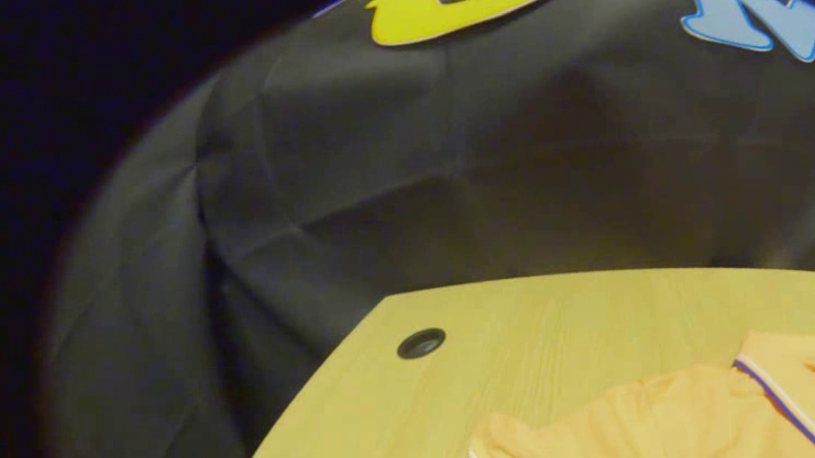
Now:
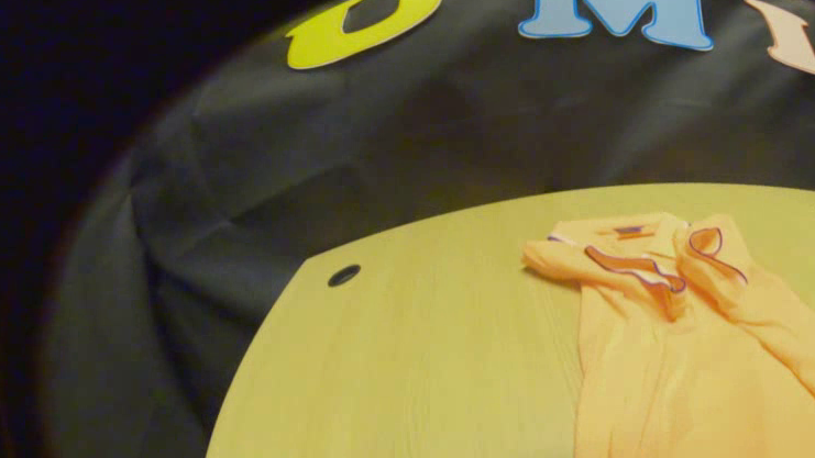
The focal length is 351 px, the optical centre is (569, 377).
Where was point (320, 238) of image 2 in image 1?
[406, 273]
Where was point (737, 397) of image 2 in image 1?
out of view
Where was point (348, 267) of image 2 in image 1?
[427, 330]
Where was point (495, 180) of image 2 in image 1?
[648, 234]
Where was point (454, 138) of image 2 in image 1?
[597, 164]
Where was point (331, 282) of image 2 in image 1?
[403, 350]
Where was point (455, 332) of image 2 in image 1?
out of view
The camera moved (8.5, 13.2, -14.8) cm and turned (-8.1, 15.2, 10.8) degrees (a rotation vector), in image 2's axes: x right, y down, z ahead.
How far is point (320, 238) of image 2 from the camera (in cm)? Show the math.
In image 1: (406, 273)
Lens distortion: too large to triangulate
Depth ≈ 51.9 cm
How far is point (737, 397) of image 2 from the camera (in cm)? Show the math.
In image 1: out of view, so can't triangulate
Depth ≈ 22.7 cm
